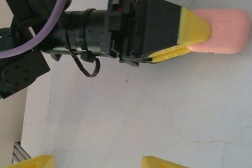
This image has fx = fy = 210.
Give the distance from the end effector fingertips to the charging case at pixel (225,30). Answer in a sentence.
The separation between the fingertips and the charging case at pixel (225,30) measures 186 millimetres.
